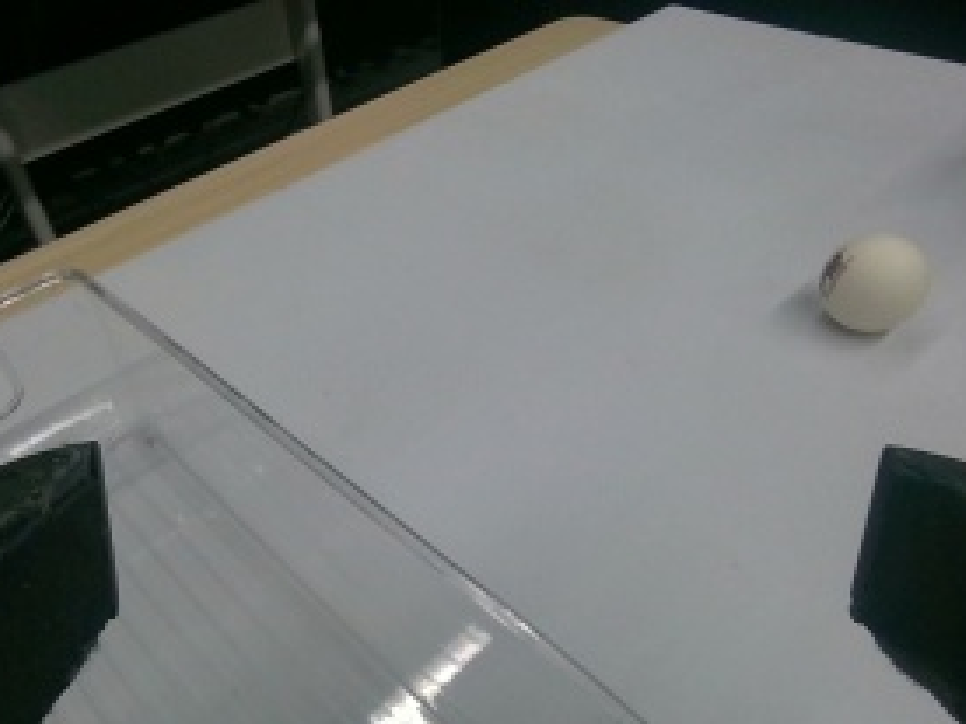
- Which half of the picture would contain the part of the tray at pixel (316, 694), right or left, after a flip that keeps the left and right edges where they are?
= left
- Of two statements, 'the white ball is left of the centre' and 'the white ball is right of the centre', which is true, the second or the first?
= the second
- Imagine arms parked at each side of the frame. Which arm, left or right, would need to stretch more to reach the white ball?
= left
